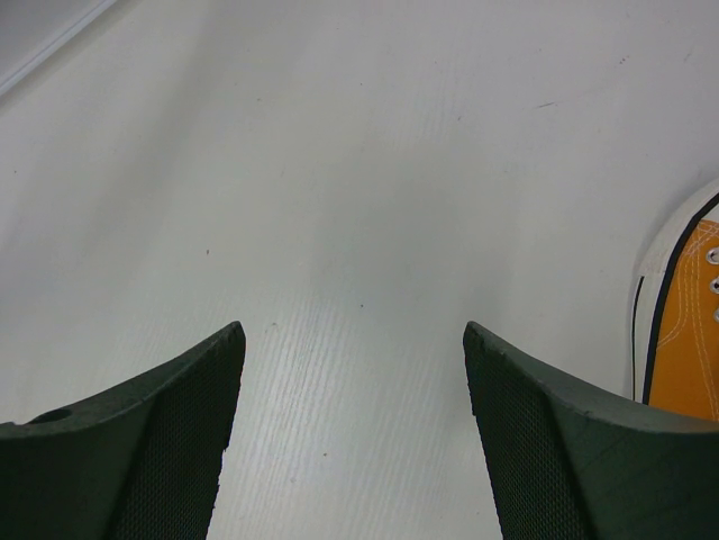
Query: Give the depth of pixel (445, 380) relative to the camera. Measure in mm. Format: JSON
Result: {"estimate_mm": 294}
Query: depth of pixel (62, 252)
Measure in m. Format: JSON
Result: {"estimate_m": 0.380}
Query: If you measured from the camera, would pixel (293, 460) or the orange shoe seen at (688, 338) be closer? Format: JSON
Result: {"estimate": "orange shoe seen at (688, 338)"}
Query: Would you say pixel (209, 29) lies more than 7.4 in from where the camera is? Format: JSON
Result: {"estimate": true}
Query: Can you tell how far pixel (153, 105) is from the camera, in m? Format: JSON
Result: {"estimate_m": 0.395}
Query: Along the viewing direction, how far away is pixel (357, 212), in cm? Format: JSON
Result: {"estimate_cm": 33.3}
